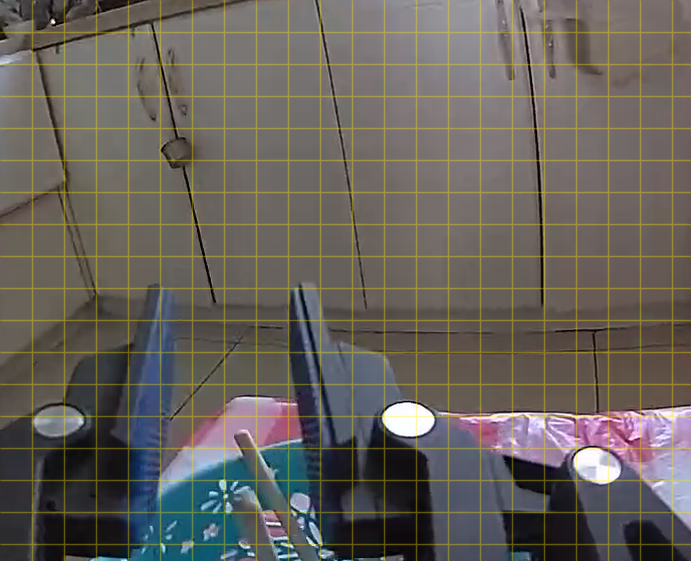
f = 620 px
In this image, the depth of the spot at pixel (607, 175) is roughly 103 cm.
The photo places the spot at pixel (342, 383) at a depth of 10 cm.
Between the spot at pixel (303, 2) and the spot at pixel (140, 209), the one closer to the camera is the spot at pixel (303, 2).
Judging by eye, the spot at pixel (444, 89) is 105 cm from the camera.
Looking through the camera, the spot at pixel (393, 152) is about 114 cm away.
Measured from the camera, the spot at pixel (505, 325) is 125 cm away.
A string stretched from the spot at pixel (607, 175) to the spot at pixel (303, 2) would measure 64 cm.
